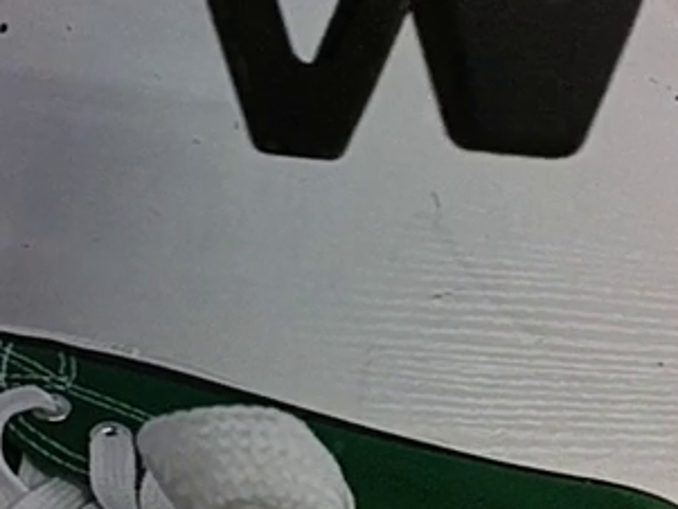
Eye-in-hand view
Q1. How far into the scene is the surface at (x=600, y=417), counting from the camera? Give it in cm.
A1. 23.6

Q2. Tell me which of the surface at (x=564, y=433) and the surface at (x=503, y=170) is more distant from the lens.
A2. surface at (x=503, y=170)

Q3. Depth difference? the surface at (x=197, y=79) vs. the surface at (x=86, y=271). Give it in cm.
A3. 4.2

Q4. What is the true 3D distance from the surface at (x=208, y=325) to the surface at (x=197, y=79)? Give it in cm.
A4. 9.5

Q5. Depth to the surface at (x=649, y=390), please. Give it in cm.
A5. 24.4

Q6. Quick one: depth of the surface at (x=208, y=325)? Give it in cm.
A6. 22.8

